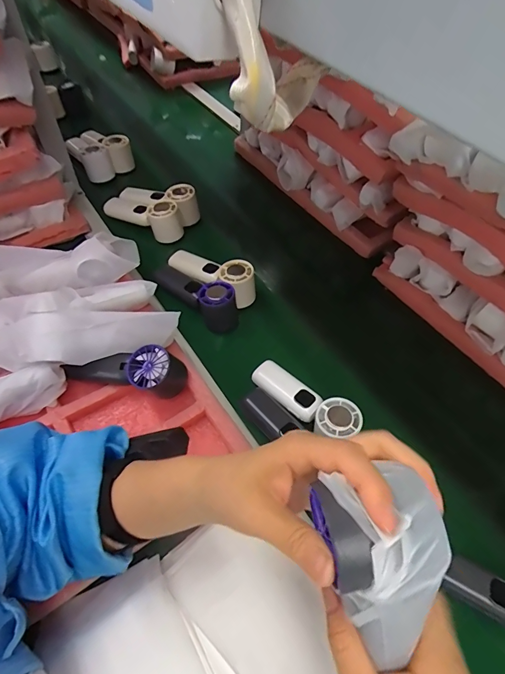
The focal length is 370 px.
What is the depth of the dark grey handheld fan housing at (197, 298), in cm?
56.3
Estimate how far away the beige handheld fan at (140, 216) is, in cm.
67.0
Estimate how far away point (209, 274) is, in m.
0.57
